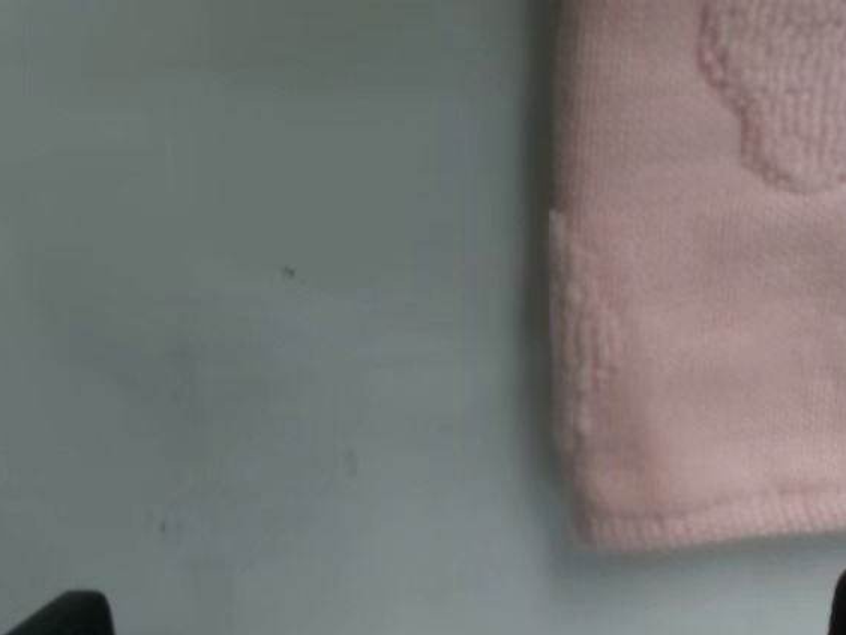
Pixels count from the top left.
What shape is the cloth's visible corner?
It is roughly a right angle with a slightly rounded tip.

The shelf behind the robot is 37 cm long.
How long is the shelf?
37 cm

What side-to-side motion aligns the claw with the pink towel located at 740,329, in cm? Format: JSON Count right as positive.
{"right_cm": 4.0}

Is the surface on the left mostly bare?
Yes, mostly bare

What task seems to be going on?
Possibly handling or folding a cloth

